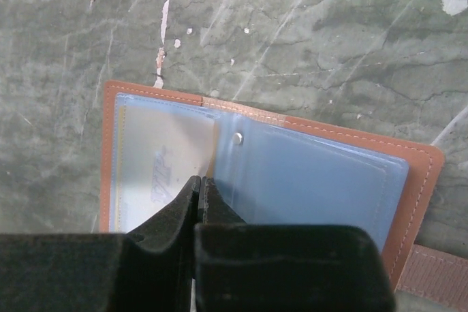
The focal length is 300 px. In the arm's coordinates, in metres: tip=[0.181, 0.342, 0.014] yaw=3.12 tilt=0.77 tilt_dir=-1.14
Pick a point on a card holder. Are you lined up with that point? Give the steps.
Card holder: pixel (280, 169)
Going straight down, the gripper lands at: (209, 181)
Offset right in the image ≈ 0.038 m
Offset up in the image ≈ 0.011 m
Image right, in the arm's axes = (cos(yaw), sin(yaw)) = (cos(3.12), sin(3.12)) = (-1.000, 0.022)
Image up, in the arm's axes = (-sin(yaw), cos(yaw)) = (-0.022, -1.000)
Move = offset right × image right + offset up × image up = 0.038 × (-1.000, 0.022) + 0.011 × (-0.022, -1.000) = (-0.038, -0.010) m
Target = tip + move = (0.181, 0.342) + (-0.038, -0.010) = (0.143, 0.332) m
Length of the move = √((-0.038)² + (-0.010)²) = 0.039 m
Lined up (within 0.02 m)? 0.039 ≥ 0.02, so no
